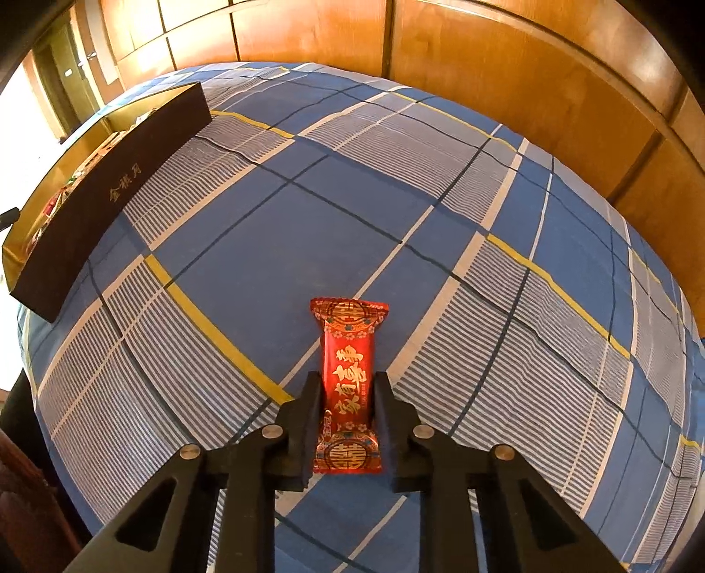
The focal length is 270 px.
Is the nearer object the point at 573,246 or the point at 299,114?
the point at 573,246

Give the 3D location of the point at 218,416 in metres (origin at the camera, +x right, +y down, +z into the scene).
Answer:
(-0.062, 0.053, 0.115)

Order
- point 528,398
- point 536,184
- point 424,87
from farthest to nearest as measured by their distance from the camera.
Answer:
1. point 424,87
2. point 536,184
3. point 528,398

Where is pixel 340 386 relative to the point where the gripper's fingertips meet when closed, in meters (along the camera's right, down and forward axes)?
(-0.004, -0.004, -0.019)

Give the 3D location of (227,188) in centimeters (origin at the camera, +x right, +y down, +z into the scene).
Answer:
(-9.1, -9.1, 17.8)

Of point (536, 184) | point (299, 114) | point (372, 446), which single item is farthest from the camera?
point (299, 114)

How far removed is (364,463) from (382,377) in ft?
0.12

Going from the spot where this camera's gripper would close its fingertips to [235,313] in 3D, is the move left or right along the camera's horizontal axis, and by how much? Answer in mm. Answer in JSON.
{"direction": "left", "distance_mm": 61}

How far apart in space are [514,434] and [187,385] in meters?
0.17

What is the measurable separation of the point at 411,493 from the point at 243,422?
3.40 inches

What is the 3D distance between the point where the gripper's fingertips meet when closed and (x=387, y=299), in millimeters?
49

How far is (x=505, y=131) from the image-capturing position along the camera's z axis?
23.8 cm

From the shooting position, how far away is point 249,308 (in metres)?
0.14

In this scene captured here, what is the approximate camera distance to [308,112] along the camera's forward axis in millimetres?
227

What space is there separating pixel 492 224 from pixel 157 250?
240mm

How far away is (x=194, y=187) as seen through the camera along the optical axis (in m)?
0.18

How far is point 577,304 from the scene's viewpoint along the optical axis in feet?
0.48

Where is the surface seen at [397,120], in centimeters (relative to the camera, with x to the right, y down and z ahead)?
(5.1, -19.0, 22.4)

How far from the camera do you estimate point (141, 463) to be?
9.7cm

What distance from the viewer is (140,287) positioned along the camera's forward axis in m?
0.14

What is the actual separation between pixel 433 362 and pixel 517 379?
0.176 feet

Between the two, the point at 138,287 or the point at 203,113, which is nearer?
the point at 138,287

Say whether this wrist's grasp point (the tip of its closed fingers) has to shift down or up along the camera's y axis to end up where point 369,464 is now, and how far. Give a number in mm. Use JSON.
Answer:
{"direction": "down", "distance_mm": 28}

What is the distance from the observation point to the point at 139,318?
132 mm

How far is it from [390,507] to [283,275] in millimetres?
133

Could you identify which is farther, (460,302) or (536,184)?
(536,184)

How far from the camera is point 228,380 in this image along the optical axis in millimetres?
122
